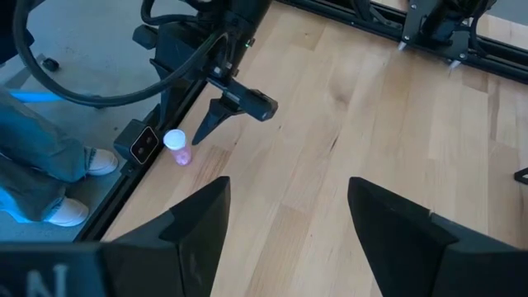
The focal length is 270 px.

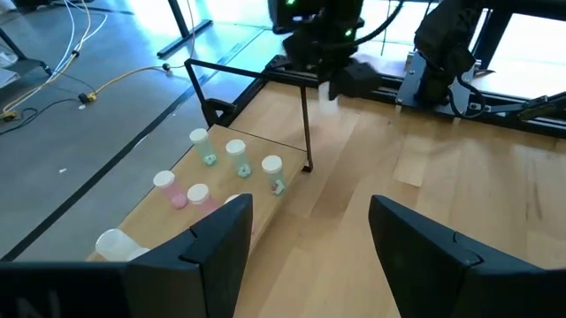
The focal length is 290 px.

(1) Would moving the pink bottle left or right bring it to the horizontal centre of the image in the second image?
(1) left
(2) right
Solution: 2
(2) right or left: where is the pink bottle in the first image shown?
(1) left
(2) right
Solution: 1
